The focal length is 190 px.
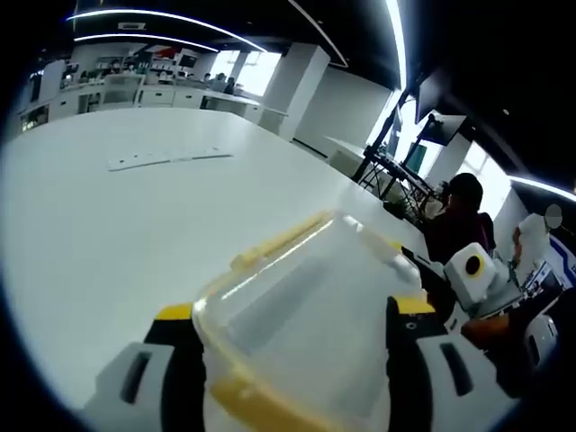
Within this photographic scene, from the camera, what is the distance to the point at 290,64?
11.018 feet

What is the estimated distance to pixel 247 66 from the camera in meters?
4.401

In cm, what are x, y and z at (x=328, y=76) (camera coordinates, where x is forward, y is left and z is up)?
(412.7, -99.2, 377.3)

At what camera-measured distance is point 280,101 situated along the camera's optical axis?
12.376 feet

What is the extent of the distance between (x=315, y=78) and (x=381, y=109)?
1.798 metres

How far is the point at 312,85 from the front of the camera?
3.761 metres

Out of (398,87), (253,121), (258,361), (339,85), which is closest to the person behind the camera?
(258,361)

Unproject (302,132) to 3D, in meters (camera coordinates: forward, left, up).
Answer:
(4.910, -0.304, 2.270)

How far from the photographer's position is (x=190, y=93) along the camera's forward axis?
169.8 cm

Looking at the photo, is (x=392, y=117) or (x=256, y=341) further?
(x=392, y=117)

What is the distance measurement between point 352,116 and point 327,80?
4.197 feet

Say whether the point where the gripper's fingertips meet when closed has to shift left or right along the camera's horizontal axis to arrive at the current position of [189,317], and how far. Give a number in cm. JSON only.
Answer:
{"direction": "left", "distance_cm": 5.0}

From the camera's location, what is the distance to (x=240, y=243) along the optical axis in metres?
0.225

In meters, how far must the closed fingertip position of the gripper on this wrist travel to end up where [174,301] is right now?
0.103

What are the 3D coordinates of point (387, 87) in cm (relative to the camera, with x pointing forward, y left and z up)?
(357.6, -243.9, 323.7)

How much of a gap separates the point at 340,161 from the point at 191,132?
248.4cm

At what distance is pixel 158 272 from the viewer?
14.3cm

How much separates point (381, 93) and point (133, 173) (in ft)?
17.379

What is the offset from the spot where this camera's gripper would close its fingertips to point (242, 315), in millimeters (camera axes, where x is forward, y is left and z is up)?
(22, 41, -38)

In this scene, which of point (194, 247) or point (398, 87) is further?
point (398, 87)

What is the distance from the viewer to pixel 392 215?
603mm

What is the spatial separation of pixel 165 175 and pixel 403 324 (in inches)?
13.78

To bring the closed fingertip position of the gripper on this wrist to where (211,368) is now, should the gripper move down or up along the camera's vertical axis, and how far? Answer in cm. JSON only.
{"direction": "down", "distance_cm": 6.3}

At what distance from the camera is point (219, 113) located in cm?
86.9

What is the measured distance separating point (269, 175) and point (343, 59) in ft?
15.771

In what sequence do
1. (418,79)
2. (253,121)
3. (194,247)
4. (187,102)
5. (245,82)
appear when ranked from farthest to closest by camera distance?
(245,82), (253,121), (187,102), (418,79), (194,247)

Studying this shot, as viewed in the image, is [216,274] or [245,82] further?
[245,82]
